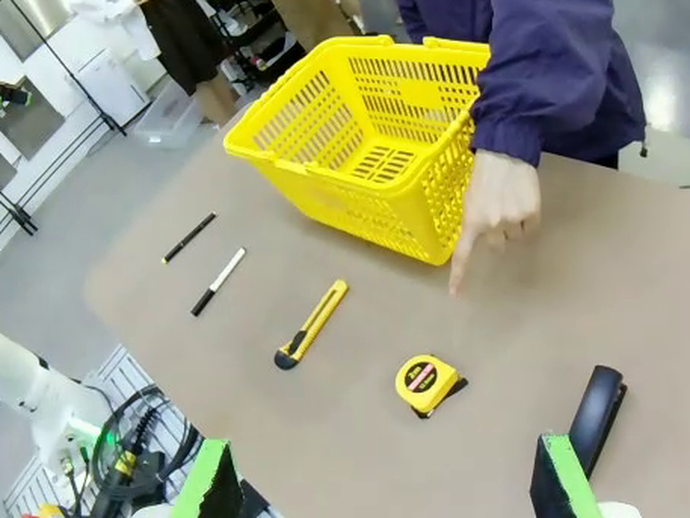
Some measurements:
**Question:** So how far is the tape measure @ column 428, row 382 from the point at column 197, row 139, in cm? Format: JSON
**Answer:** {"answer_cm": 297.0}

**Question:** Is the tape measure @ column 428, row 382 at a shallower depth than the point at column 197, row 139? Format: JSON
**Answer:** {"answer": true}

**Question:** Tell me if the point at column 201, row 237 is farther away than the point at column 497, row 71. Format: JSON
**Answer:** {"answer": true}

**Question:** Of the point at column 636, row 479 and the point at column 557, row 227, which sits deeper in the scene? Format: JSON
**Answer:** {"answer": "point at column 557, row 227"}

